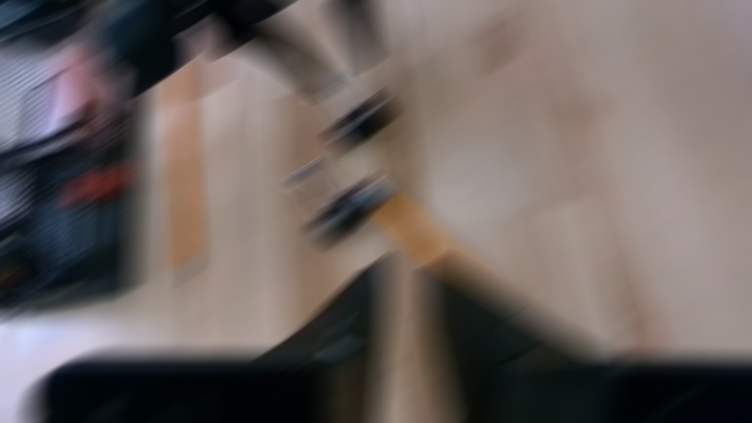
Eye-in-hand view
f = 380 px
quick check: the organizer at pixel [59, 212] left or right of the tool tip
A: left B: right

A

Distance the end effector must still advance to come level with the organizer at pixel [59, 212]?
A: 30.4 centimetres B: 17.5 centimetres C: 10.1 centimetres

B

